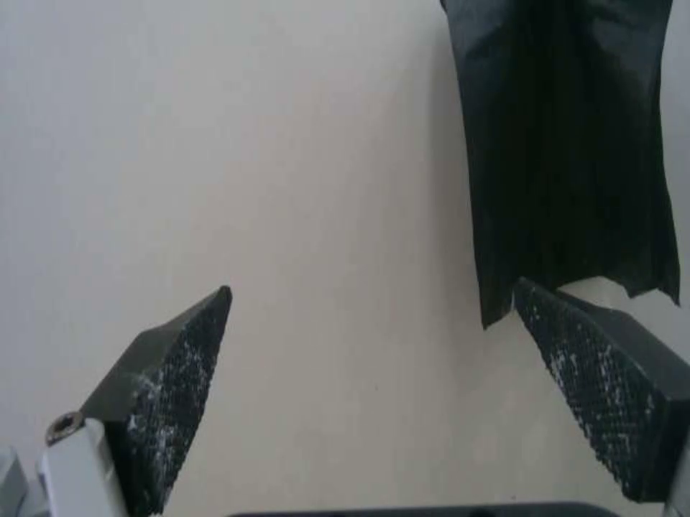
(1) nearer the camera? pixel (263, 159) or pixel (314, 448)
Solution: pixel (263, 159)
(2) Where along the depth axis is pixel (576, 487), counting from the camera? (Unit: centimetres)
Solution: about 52.9 centimetres
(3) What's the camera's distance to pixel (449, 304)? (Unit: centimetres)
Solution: about 48.5 centimetres
